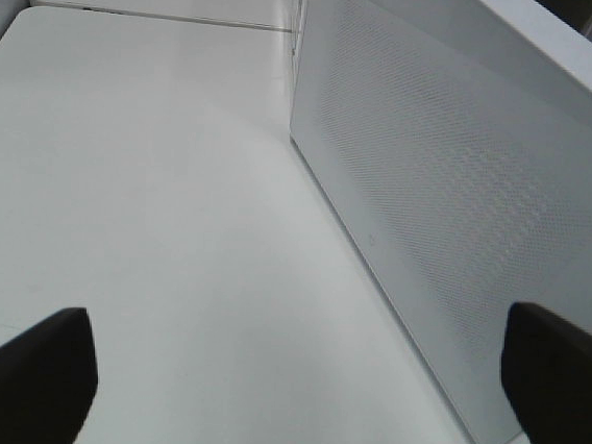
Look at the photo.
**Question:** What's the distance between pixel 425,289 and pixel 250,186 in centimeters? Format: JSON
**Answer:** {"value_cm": 20.7}

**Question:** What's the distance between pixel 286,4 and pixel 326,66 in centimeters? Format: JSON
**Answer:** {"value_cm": 36.1}

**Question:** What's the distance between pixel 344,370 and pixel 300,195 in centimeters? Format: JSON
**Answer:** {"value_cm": 18.0}

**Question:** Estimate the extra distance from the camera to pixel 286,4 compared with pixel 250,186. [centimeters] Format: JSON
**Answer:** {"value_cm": 23.5}

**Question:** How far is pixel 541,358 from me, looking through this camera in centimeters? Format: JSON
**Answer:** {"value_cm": 10.6}

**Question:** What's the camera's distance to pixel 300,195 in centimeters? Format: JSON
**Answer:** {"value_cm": 50.0}

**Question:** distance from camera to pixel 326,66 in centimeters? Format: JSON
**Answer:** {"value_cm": 42.9}

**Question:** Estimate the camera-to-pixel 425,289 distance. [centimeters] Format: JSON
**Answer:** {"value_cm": 37.3}

